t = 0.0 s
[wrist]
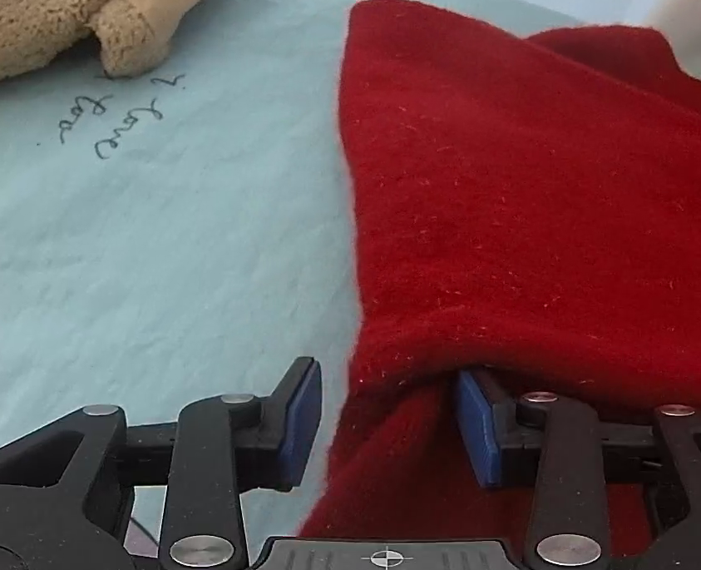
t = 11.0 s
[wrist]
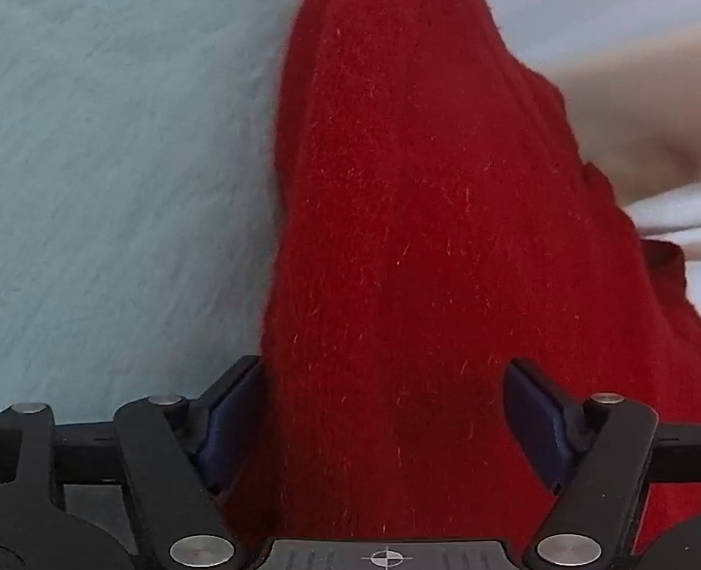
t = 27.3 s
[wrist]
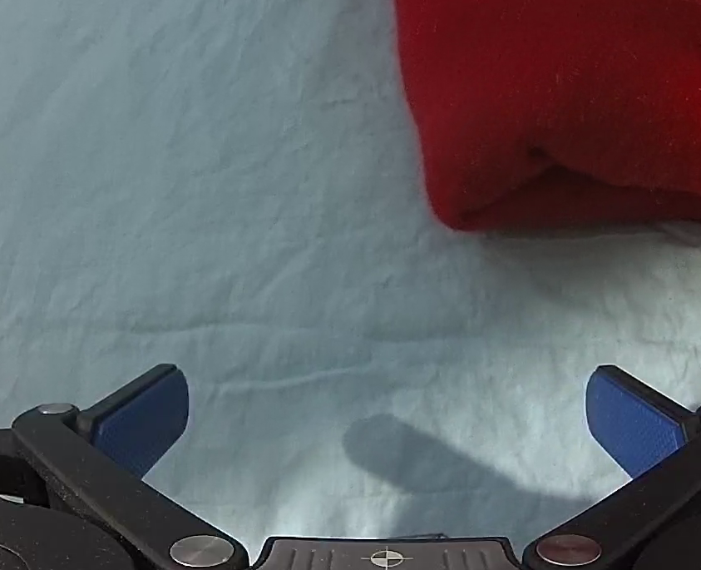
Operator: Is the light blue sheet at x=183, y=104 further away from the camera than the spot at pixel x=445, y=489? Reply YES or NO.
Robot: YES
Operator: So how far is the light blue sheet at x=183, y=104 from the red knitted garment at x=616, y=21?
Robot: ~0.187 m
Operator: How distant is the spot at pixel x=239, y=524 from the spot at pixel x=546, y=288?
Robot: ~0.145 m
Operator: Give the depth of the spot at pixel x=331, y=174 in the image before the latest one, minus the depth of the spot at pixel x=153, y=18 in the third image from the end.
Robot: -0.110 m
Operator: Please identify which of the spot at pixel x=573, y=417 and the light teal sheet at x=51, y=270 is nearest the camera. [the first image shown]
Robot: the spot at pixel x=573, y=417
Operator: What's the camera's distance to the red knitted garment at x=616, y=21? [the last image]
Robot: ~0.189 m
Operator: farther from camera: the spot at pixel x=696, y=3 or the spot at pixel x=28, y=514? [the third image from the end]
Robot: the spot at pixel x=696, y=3
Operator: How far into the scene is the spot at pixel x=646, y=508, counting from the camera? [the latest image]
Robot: ~0.069 m
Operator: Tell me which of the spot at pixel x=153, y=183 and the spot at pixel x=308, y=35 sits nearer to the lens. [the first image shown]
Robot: the spot at pixel x=153, y=183
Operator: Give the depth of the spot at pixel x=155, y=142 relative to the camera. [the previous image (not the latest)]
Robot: ~0.158 m
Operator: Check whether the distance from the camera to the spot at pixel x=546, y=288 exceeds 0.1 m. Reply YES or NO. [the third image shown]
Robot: YES
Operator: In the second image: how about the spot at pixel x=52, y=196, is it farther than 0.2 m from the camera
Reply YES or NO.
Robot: NO
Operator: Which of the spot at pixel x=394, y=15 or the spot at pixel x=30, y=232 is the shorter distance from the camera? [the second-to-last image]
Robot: the spot at pixel x=30, y=232
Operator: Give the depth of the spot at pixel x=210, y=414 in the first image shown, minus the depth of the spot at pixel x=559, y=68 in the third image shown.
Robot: -0.087 m
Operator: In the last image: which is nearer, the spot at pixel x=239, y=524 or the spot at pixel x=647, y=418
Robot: the spot at pixel x=647, y=418
